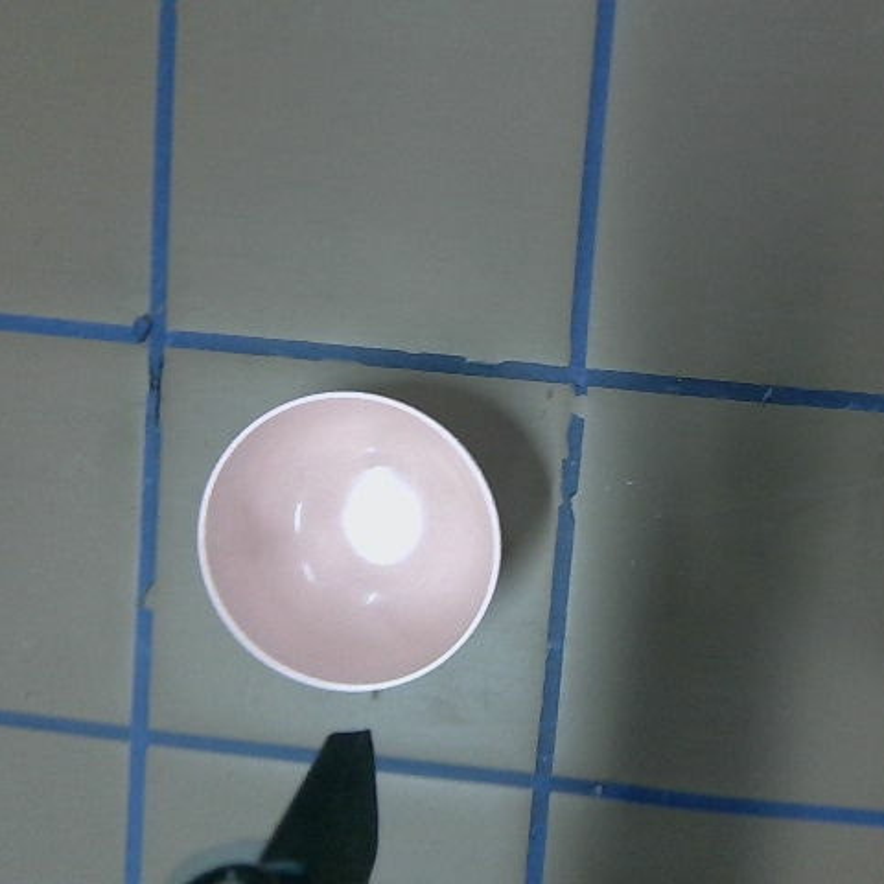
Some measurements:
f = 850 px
Straight-line range from the fingertips to the pink bowl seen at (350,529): 34.1 cm.
